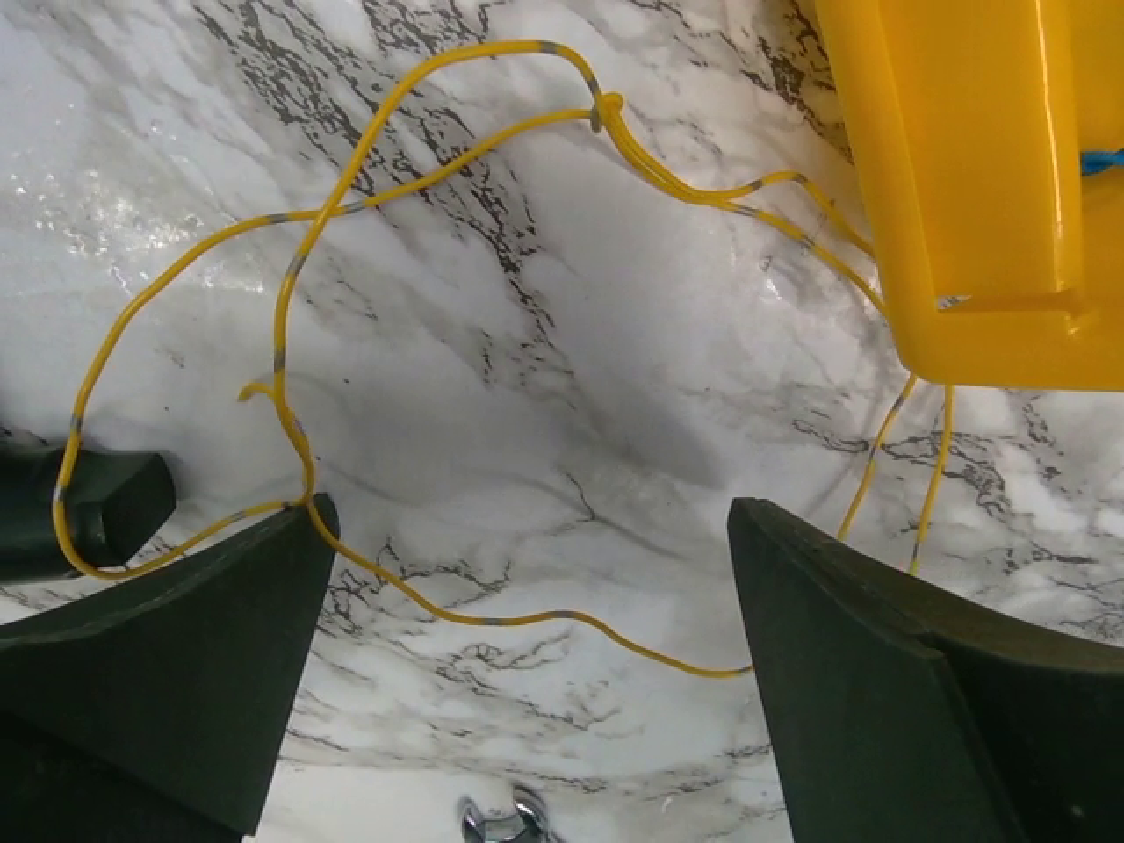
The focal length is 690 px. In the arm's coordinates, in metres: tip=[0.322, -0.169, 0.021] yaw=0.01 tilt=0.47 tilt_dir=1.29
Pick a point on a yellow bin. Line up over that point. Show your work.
Yellow bin: at (977, 100)
Going straight down, the gripper lands at: (533, 497)
Error right in the image: about 0.057 m
Error up in the image: about 0.081 m
Image right, in the arm's axes = (cos(yaw), sin(yaw)) = (cos(0.01), sin(0.01)) = (1.000, 0.010)
Image up, in the arm's axes = (-sin(yaw), cos(yaw)) = (-0.010, 1.000)
Move = error right * image right + error up * image up = 0.057 * (1.000, 0.010) + 0.081 * (-0.010, 1.000) = (0.056, 0.082) m
New position = tip + move = (0.322, -0.169) + (0.056, 0.082) = (0.378, -0.087) m
Length of the move = sqrt(0.056^2 + 0.082^2) = 0.099 m
Lined up already (within 0.02 m)? 0.099 >= 0.02, so no
